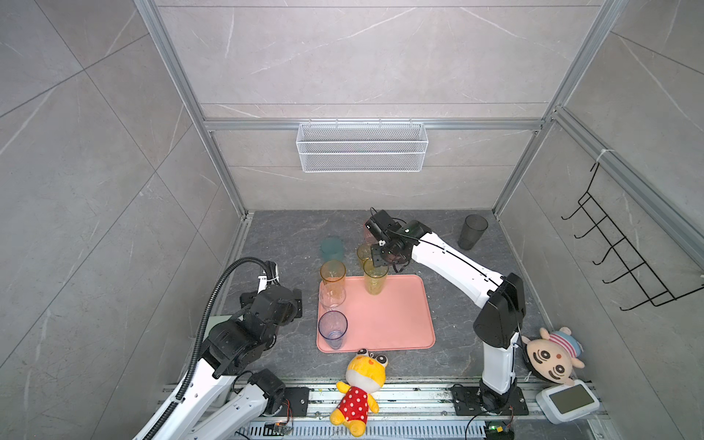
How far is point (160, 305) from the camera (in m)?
0.760
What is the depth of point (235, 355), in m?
0.433
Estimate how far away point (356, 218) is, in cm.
121.1
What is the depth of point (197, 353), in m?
0.429
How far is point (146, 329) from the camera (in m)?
0.715
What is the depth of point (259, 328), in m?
0.486
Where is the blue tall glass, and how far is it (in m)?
(333, 327), 0.795 m
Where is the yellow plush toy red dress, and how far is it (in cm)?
(365, 373), 72.7 cm
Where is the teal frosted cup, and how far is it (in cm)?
(328, 246), 97.7 cm
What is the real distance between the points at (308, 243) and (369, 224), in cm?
49.6
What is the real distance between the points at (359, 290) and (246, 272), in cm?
44.1
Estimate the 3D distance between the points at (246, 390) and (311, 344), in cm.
25.5
